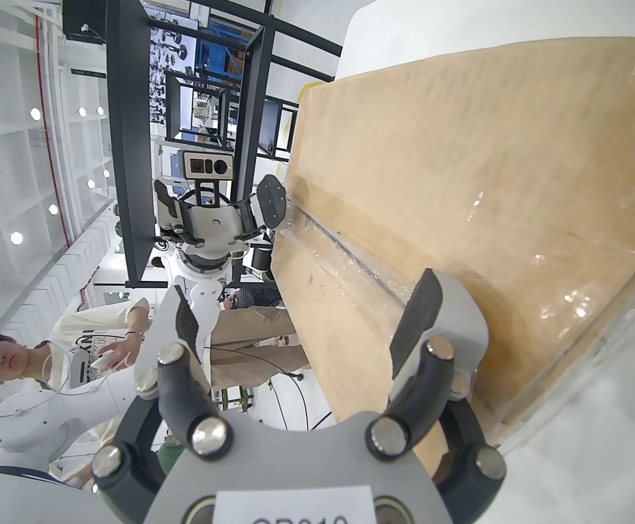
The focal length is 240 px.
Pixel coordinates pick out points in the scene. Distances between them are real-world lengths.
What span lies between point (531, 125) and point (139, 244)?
0.870 metres

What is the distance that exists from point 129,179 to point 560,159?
0.788 meters

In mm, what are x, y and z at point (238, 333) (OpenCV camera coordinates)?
(-267, 290, 914)

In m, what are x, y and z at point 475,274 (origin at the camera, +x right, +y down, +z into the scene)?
(0.066, 0.007, 0.093)

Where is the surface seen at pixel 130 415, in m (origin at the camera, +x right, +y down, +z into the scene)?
(-0.052, 0.046, 0.068)

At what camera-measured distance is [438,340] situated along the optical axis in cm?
7.1

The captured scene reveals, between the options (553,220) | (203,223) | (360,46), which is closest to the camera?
(553,220)

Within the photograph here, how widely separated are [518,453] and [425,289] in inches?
9.59

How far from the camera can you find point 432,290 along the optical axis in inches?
3.37

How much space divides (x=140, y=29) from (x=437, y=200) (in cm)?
90.2

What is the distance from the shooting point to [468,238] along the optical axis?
0.096m

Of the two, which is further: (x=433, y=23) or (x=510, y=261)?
(x=433, y=23)

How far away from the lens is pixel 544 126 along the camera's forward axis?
72mm

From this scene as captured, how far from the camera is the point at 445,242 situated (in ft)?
0.346

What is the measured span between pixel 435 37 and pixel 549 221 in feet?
1.214

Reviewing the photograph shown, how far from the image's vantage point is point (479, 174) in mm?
92

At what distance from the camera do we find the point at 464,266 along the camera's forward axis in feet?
0.318

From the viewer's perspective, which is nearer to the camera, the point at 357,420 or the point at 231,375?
the point at 357,420

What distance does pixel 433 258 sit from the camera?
0.112 meters

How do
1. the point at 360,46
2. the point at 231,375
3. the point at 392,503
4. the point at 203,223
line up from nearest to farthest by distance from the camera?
the point at 392,503, the point at 203,223, the point at 360,46, the point at 231,375

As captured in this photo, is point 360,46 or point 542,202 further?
point 360,46

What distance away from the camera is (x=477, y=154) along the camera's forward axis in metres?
0.093

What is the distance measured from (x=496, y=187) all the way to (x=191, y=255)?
31.8 centimetres
